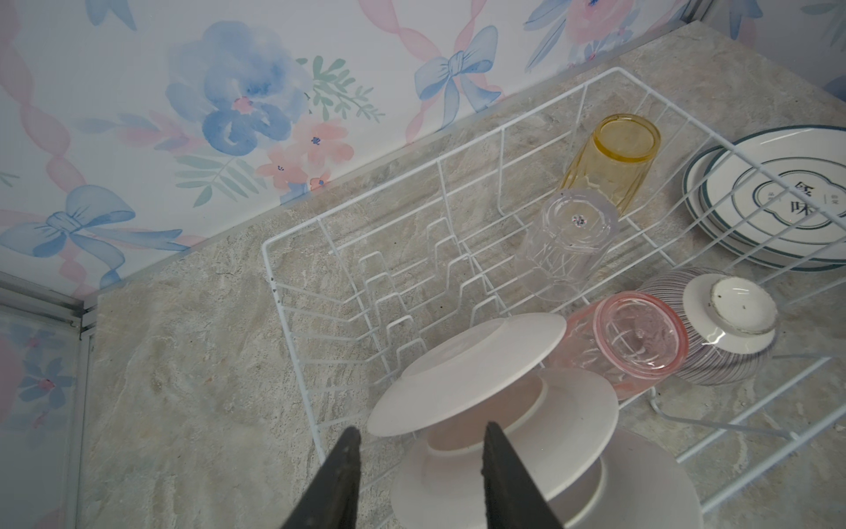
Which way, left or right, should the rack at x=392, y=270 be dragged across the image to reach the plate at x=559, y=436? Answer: Right
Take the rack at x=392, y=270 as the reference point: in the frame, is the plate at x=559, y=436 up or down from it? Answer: Down
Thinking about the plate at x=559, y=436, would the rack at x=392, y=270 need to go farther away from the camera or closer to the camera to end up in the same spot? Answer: Closer
